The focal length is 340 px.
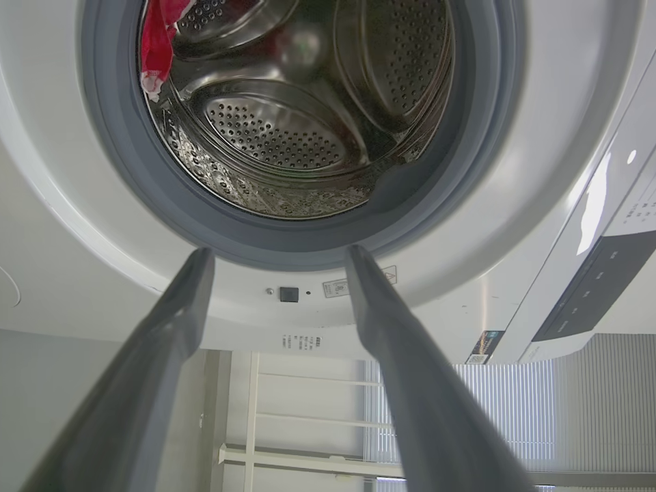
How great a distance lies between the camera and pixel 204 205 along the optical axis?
36.7cm

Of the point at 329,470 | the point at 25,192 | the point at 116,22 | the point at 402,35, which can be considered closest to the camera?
the point at 116,22

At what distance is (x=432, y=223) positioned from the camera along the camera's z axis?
1.112 feet

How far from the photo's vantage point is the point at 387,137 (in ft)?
2.161

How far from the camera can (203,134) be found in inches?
25.82

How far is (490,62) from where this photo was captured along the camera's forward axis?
25.4 cm

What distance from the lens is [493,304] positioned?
384 mm

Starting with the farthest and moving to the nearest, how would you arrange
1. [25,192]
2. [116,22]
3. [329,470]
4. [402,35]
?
[329,470]
[402,35]
[25,192]
[116,22]

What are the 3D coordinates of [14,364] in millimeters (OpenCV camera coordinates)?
(-537, 207, 503)

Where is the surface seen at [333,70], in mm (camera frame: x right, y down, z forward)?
(10, -318, 599)

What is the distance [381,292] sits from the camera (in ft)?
0.288

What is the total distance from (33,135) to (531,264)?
19.35 inches

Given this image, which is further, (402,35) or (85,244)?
(402,35)

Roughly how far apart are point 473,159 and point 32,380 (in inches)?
30.51

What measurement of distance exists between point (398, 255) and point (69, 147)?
34.1cm

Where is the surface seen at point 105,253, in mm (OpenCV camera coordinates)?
(-244, 8, 338)

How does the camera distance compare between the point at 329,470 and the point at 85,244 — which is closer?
the point at 85,244

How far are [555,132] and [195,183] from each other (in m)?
0.355

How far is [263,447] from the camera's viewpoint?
243.8cm

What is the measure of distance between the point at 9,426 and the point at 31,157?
519 mm

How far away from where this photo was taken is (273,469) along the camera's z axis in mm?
2357

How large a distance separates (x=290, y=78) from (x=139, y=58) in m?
0.346
